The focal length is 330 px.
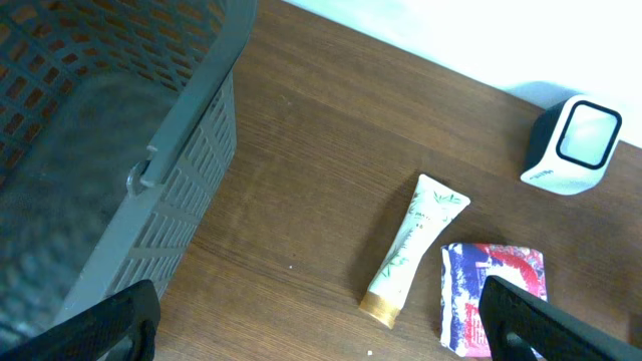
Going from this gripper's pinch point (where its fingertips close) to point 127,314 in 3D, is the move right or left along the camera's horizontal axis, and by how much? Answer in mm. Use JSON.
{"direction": "left", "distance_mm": 48}

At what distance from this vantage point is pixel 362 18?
529 mm

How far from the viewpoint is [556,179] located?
477 mm

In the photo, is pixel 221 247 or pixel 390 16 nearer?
pixel 221 247

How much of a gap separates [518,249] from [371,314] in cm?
21.3

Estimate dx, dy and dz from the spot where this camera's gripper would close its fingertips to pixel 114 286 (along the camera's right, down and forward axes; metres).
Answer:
(-0.117, 0.026, 0.089)

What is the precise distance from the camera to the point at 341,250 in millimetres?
458

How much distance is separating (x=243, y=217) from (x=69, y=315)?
29.5 cm

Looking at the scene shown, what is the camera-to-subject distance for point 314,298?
17.29 inches

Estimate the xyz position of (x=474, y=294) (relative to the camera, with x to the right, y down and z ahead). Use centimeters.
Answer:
(19.0, 13.9, 39.9)

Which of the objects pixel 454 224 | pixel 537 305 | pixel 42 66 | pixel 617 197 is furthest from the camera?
pixel 617 197

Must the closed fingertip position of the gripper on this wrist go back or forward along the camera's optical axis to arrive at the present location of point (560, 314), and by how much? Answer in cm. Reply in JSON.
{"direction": "back", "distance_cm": 2.5}

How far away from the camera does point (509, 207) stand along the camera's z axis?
1.634ft

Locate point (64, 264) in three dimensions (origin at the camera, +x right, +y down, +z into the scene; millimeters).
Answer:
(-306, 98, 384)

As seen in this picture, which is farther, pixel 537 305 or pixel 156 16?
pixel 156 16

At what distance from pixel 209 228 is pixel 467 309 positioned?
351 mm

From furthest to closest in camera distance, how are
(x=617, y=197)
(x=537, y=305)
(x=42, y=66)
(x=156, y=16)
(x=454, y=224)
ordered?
(x=617, y=197) > (x=454, y=224) > (x=42, y=66) > (x=156, y=16) > (x=537, y=305)

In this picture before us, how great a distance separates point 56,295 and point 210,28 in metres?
0.35

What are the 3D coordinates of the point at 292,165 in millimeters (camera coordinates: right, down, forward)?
(-43, -23, 482)

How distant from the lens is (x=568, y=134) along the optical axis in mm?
452

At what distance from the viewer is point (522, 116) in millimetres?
539

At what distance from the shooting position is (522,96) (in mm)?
547

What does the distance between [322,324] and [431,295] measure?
158 millimetres

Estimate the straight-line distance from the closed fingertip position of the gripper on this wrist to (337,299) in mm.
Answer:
369

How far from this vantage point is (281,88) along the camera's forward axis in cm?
51.0

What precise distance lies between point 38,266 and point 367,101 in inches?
19.17
